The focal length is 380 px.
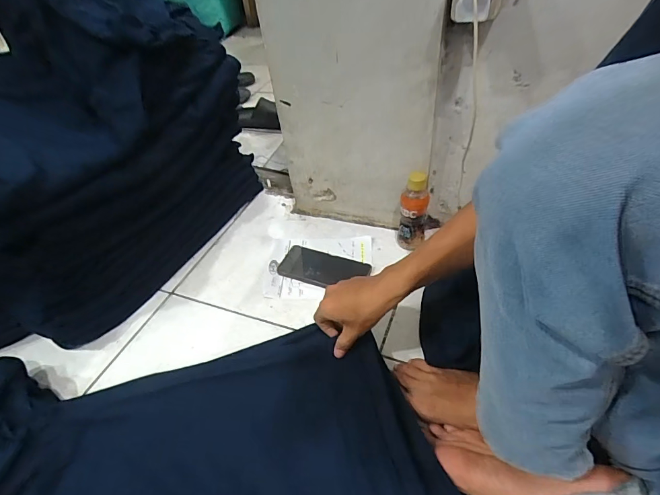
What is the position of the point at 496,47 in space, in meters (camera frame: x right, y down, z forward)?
(0.231, -0.277, 0.548)

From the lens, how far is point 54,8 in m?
0.584

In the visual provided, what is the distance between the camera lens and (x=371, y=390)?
49.8 centimetres

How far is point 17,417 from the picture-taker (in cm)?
45.5

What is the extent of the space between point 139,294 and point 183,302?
82 mm

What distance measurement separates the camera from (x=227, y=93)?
775 mm

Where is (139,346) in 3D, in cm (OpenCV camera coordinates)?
(-31.6, 16.5, 61.0)

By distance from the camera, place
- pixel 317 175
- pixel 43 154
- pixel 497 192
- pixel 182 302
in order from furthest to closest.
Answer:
pixel 317 175, pixel 182 302, pixel 43 154, pixel 497 192

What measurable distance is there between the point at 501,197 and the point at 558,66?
455mm

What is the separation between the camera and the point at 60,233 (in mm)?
532

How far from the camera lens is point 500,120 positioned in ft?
1.976

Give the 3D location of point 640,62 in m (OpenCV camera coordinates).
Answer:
(0.145, -0.086, 0.185)

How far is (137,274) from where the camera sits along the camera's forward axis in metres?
0.673

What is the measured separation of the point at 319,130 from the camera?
686mm

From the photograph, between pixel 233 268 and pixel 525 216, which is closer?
pixel 525 216

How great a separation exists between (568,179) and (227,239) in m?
0.713

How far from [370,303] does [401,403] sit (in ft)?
0.474

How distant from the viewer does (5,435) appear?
0.442 m

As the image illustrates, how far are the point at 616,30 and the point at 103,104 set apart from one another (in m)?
0.729

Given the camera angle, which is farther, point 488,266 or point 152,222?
point 152,222

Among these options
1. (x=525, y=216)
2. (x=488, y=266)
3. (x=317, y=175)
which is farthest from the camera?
(x=317, y=175)

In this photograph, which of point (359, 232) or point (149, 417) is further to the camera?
point (359, 232)

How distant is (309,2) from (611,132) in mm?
540
